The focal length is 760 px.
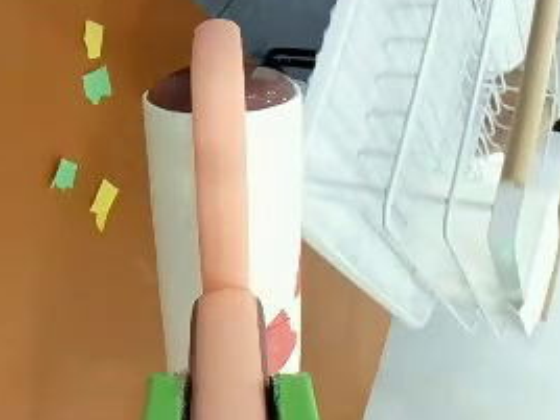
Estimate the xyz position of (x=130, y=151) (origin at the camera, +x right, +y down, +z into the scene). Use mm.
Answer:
(-111, -44, 559)

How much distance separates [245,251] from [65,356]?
40.4 centimetres

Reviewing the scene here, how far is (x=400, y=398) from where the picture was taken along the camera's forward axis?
1.67m

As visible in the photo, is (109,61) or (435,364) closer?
(109,61)

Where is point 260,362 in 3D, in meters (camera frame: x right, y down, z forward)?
(-0.004, 0.030, 0.149)

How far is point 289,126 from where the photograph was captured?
18.7 centimetres

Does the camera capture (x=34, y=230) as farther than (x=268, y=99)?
Yes

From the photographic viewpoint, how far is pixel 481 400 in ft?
5.24

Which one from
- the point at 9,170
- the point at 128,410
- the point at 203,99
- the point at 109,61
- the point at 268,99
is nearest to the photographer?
the point at 203,99

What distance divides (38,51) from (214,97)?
346 millimetres

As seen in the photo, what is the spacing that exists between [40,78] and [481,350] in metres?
1.36

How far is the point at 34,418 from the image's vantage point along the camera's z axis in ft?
1.67

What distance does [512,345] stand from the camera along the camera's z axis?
1.60m

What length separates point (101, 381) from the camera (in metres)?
0.57

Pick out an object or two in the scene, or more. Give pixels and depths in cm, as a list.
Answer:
- white roller (272, 207): 18.7 cm
- scraps (99, 86): 51.9 cm

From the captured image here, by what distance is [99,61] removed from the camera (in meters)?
0.52

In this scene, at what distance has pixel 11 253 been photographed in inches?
18.58

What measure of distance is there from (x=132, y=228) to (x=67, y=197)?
77mm
